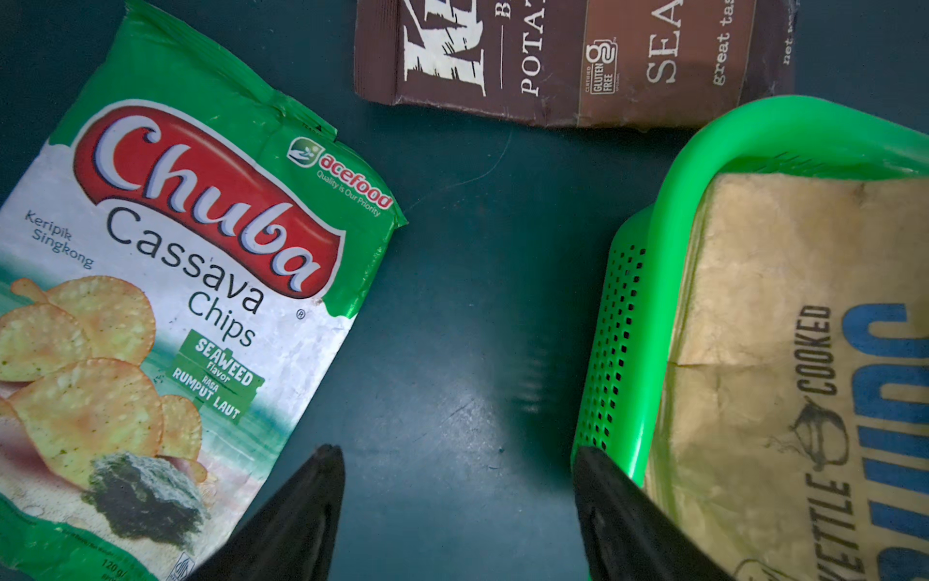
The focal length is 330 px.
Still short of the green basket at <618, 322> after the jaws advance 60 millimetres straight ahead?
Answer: Yes.
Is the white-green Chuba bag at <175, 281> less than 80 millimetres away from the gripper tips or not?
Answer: No.
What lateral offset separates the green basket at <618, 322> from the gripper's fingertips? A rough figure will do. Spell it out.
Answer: Eighty-six millimetres to the right.
